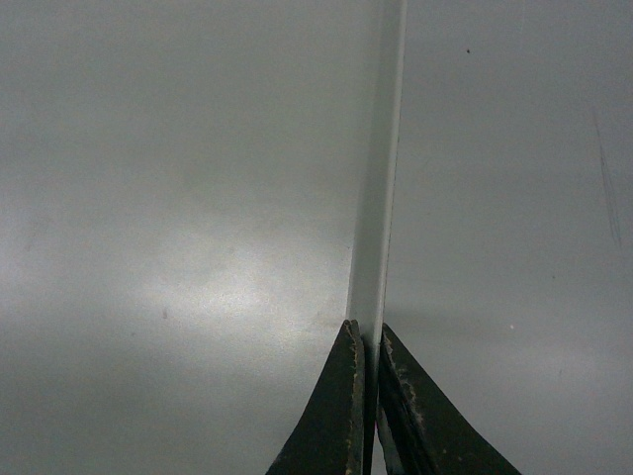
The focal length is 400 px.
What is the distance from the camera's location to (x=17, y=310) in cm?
12.0

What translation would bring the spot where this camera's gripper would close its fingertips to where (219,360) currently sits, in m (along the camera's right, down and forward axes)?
(-0.037, 0.008, 0.007)

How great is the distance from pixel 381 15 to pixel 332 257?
9.9 centimetres

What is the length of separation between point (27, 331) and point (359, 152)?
11.7 centimetres

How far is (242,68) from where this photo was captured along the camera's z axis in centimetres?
13.7

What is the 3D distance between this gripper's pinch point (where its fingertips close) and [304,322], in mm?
17

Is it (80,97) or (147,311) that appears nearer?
(147,311)

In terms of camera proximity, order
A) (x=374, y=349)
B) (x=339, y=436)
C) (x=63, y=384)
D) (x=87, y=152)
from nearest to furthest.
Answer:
(x=339, y=436), (x=374, y=349), (x=63, y=384), (x=87, y=152)

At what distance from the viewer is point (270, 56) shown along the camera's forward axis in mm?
137

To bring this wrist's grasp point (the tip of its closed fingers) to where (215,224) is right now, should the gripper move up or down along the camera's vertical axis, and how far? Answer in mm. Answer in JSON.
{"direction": "up", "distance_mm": 30}

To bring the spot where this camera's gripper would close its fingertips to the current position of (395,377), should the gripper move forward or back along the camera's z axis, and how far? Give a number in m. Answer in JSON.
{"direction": "back", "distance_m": 0.024}

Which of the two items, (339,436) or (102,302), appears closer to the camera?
(339,436)

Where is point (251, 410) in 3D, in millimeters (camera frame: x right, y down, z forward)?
(-20, 45, 110)

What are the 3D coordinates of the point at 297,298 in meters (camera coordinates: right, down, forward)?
(-0.007, 0.014, 0.112)

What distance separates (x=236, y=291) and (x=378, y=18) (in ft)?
0.380

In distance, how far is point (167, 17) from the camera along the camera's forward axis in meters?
0.149

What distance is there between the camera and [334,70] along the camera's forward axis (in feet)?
0.439

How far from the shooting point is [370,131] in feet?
0.466

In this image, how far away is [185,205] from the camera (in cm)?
12.3

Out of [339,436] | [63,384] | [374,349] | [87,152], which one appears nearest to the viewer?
[339,436]

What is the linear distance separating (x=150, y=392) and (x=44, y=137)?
0.096m

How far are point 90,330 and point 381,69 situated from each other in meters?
0.133

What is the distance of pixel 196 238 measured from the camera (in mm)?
120

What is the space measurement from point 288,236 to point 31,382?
85 millimetres

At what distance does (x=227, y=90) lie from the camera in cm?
13.5

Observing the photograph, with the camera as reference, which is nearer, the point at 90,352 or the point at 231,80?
the point at 90,352

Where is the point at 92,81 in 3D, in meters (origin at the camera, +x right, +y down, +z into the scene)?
(-0.083, -0.060, 0.141)
